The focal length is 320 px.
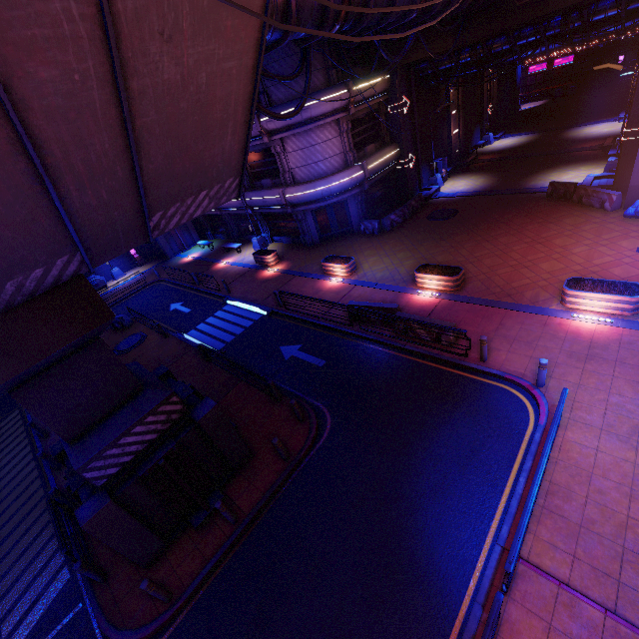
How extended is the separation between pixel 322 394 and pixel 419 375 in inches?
148

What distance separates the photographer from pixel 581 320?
38.1ft

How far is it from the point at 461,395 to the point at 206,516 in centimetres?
887

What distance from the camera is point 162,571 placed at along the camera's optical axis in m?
8.71

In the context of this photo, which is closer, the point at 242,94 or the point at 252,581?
the point at 242,94

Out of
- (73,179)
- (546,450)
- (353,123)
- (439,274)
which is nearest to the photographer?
(73,179)

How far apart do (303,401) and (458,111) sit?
3197cm

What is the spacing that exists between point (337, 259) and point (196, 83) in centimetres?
1464

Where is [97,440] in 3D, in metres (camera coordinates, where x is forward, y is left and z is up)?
(7.92, 5.51, -3.01)

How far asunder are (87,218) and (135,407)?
16.3ft

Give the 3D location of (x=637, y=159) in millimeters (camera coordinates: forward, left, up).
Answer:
(15398, -15326, 7723)

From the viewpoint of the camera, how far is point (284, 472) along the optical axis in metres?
10.1

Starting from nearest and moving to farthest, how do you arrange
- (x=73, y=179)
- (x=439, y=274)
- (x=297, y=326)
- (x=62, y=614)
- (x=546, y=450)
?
(x=73, y=179), (x=546, y=450), (x=62, y=614), (x=439, y=274), (x=297, y=326)

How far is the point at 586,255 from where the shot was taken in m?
14.6

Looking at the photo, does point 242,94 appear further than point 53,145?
Yes

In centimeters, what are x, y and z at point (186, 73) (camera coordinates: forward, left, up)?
(532, 222, 410)

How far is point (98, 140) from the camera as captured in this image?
505 cm

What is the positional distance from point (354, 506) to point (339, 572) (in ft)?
5.05

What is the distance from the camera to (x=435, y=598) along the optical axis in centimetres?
690

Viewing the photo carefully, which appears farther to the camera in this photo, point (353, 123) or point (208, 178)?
point (353, 123)

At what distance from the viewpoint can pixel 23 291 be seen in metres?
6.09

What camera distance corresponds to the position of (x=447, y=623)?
655 centimetres

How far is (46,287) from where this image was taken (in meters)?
6.43
